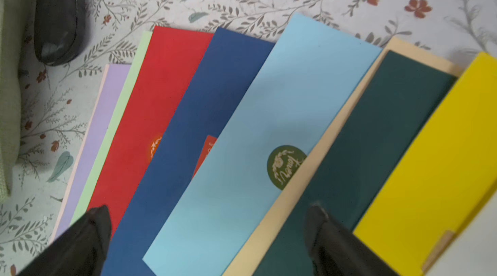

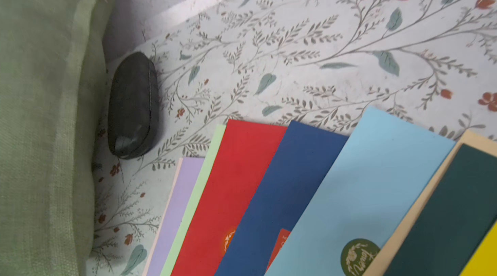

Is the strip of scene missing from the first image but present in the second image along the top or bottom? Top.
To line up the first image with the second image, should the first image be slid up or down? Down.
